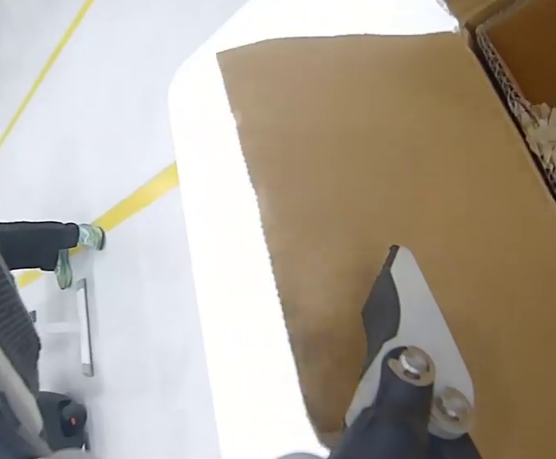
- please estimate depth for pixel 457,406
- The depth is 87mm.
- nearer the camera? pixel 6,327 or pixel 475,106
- The closer one is pixel 6,327.
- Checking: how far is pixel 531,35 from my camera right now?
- Close to 202mm.
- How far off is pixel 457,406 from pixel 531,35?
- Best guess: 188mm.
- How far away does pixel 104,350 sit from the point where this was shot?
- 1644mm, roughly.
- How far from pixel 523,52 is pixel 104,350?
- Looks like 1798mm.
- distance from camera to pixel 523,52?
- Depth: 212mm.
